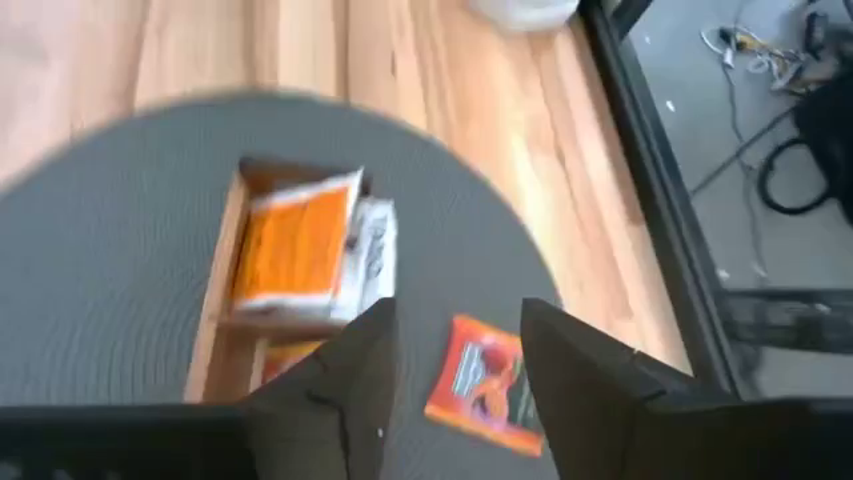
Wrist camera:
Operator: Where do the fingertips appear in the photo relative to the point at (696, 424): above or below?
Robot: above
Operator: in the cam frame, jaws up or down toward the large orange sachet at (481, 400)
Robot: down
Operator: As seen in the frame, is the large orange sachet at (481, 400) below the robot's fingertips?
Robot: yes
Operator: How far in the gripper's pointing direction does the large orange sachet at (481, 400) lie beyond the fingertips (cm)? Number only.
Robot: 11.7
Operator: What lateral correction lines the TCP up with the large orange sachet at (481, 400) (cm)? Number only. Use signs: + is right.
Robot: +2.5
